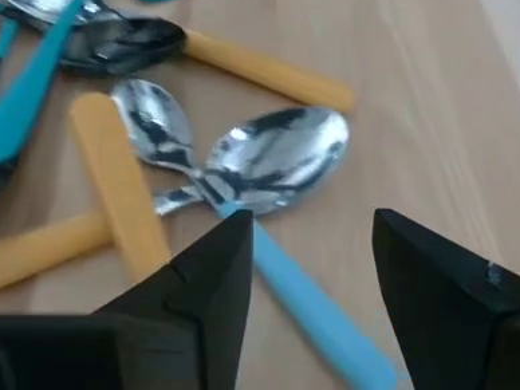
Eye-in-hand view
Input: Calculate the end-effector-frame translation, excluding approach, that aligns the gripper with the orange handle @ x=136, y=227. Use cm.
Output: Roughly 5.7cm to the left and 2.3cm down.
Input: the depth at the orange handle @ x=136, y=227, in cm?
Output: Approximately 15.2cm.
